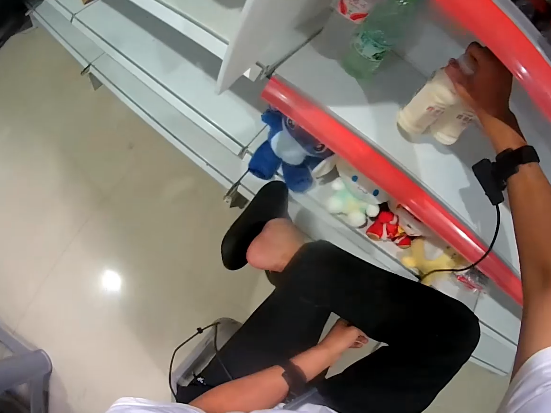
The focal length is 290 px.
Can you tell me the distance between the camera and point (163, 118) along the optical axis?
37.97 inches

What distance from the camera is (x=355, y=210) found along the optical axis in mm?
692

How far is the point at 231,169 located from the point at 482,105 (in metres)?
0.821

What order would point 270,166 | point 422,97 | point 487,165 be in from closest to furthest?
point 487,165, point 422,97, point 270,166

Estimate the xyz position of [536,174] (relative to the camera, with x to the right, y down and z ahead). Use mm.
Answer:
(332, -31, 258)

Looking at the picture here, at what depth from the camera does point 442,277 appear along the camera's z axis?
0.729 m

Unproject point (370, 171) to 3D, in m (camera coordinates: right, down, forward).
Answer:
(0.166, -0.060, 0.487)

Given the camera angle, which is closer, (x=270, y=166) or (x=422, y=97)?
(x=422, y=97)

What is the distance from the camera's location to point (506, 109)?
0.304 meters

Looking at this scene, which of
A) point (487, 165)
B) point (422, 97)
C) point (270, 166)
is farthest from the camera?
point (270, 166)

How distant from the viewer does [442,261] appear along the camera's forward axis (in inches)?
25.22

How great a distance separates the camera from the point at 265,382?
40.4cm

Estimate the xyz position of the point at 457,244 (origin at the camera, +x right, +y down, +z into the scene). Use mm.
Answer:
(349, 81, 483)

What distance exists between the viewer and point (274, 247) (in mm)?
554

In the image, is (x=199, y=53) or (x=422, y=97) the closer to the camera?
(x=422, y=97)

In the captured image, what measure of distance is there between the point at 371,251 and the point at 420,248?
13.6 centimetres

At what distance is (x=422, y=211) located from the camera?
49.3 centimetres

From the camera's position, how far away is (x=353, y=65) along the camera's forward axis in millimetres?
497

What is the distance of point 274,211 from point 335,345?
31.0 centimetres

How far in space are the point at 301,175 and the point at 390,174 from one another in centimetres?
29.2

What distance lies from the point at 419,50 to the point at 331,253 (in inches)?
20.07

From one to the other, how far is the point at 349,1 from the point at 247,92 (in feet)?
1.391
